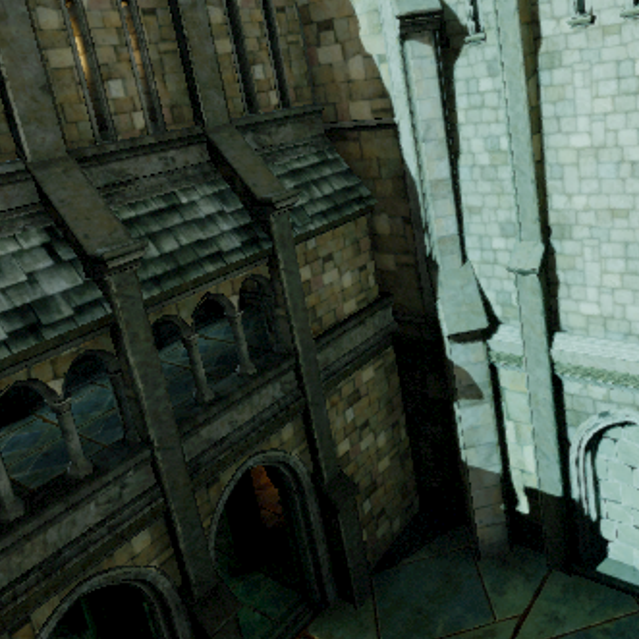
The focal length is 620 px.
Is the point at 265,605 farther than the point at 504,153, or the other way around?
the point at 265,605

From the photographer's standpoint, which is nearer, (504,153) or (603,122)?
(603,122)

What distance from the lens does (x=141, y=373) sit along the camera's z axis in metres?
10.5

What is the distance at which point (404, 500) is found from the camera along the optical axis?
642 inches

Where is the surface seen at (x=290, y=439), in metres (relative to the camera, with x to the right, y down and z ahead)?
(-0.47, 2.29, 13.38)

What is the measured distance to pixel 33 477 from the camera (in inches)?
504

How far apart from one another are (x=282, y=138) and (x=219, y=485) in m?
7.07

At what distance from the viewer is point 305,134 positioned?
45.8ft

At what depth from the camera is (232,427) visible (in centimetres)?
1221

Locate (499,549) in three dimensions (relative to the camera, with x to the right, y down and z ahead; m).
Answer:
(4.27, 5.21, 14.98)

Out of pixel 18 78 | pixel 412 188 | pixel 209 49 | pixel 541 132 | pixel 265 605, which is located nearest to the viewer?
pixel 18 78

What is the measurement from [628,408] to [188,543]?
8.26 m

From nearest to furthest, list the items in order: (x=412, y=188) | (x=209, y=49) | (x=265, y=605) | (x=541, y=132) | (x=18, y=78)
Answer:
(x=18, y=78) → (x=541, y=132) → (x=209, y=49) → (x=412, y=188) → (x=265, y=605)

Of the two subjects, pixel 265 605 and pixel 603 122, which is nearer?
pixel 603 122

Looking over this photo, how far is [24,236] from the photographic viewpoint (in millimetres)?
9999

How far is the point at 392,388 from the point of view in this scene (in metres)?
15.4

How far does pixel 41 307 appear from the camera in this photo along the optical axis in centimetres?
959

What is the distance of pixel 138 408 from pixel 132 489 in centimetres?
129

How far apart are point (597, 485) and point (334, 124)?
9.96 m

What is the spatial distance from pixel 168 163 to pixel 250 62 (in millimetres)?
2915

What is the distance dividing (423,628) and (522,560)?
2.69 metres

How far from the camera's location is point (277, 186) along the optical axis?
1191 cm

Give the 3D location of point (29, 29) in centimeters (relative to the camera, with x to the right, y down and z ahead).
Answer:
(-431, -442, 954)
